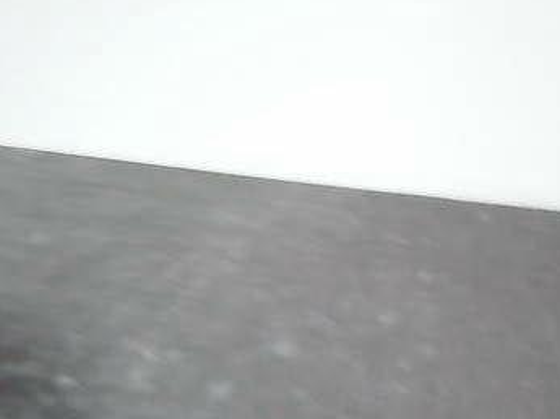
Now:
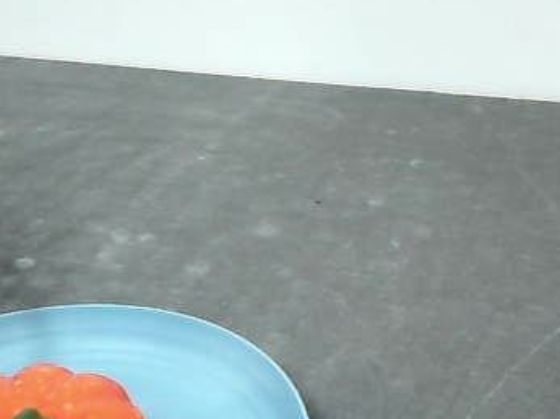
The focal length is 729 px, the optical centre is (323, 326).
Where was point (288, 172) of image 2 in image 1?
[306, 285]
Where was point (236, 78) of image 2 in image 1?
[259, 180]
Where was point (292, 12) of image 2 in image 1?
[314, 122]
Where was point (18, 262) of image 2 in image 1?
[58, 381]
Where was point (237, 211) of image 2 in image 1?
[258, 327]
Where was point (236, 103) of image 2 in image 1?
[259, 207]
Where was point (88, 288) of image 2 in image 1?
[121, 409]
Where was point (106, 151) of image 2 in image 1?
[138, 260]
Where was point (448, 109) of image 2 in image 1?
[457, 217]
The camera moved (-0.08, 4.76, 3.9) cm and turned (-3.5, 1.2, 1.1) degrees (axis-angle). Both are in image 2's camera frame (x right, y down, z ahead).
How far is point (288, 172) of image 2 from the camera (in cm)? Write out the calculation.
Same point in image 1: (306, 285)
Lens distortion: small
Without the rotation = (306, 285) rotated by (3.5, -1.2, -1.1) degrees = (289, 241)
Disparity in y = 241 - 172 = 69 px
Pixels from centre = 241 - 326 = -85 px
Depth = (focal length * move down - pixels from centre * move ahead) / disparity = (729 * 4.76 - (-85) * 3.9) / 69 = (3470.04 - (-331.5)) / 69 = 3801.54 / 69 = 55.1 cm
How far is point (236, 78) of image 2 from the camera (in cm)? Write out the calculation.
Same point in image 1: (259, 180)
Lens distortion: small
Without the rotation = (259, 180) rotated by (3.5, -1.2, -1.1) degrees = (239, 134)
Disparity in y = 134 - 78 = 56 px
Pixels from centre = 134 - 326 = -192 px
Depth = (focal length * move down - pixels from centre * move ahead) / disparity = (729 * 4.76 - (-192) * 3.9) / 56 = (3470.04 - (-748.8)) / 56 = 4218.84 / 56 = 75.3 cm
